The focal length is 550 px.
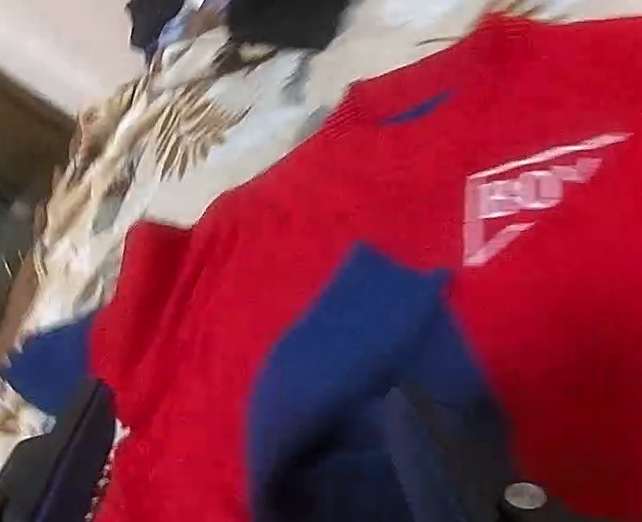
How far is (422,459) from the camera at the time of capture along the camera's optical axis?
0.092 m

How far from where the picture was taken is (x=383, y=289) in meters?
0.248

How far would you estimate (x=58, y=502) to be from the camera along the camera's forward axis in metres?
0.074

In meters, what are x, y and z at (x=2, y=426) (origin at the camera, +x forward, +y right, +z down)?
(0.527, -0.356, 0.195)

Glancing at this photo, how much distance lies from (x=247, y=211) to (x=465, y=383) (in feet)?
0.719

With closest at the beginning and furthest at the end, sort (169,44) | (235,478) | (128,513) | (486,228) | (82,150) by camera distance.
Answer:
(486,228) → (235,478) → (128,513) → (169,44) → (82,150)

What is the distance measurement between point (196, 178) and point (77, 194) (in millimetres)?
353

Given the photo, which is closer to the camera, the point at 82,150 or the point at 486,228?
the point at 486,228

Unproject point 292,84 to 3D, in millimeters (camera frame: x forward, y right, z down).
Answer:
(452, -22, -151)

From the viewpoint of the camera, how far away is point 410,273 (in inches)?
9.65

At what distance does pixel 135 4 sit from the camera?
3.040 feet

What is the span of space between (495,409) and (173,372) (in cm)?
21.9

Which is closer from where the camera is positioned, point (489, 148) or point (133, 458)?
point (489, 148)

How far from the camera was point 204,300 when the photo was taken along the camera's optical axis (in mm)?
355

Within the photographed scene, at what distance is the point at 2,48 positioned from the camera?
3.758 feet

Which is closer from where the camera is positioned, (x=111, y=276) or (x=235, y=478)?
(x=235, y=478)

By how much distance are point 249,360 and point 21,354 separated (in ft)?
1.277

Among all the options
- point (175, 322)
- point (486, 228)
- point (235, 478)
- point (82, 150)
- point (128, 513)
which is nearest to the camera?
point (486, 228)

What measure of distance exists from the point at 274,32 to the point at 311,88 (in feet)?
0.401

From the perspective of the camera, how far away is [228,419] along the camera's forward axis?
0.280m

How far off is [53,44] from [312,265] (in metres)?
1.227

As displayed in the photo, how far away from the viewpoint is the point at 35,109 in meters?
1.218

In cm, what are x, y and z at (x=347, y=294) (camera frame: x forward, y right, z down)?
(26.2, 1.3, 1.6)
